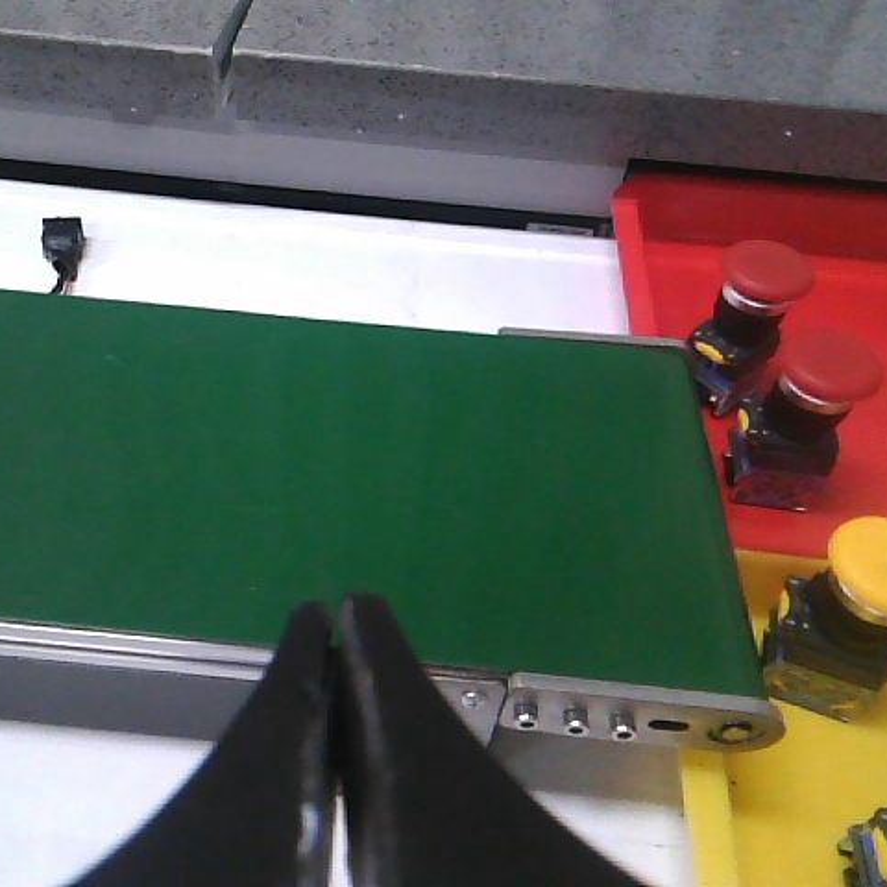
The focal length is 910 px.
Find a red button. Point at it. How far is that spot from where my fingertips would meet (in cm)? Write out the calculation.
Where the fingertips would meet: pixel (355, 671), depth ≈ 11.7 cm
Red button: pixel (767, 272), depth ≈ 38.7 cm
Forward = object depth - fingertip depth = 38.7 - 11.7 = 27.0 cm
Right of the fingertips ≈ 18.1 cm
Down from the fingertips ≈ -9.5 cm
Straight-line distance = √(forward² + right² + down²) = √(27.0² + 18.1² + (-9.5)²) = 33.9 cm
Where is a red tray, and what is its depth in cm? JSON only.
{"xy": [865, 239], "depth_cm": 50.8}
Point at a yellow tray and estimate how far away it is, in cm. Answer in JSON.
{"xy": [771, 812], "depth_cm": 31.2}
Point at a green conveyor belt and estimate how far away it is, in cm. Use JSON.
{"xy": [156, 470], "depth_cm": 31.8}
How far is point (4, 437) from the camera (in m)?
0.326
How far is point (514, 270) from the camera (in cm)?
51.1
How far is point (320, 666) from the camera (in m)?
0.093
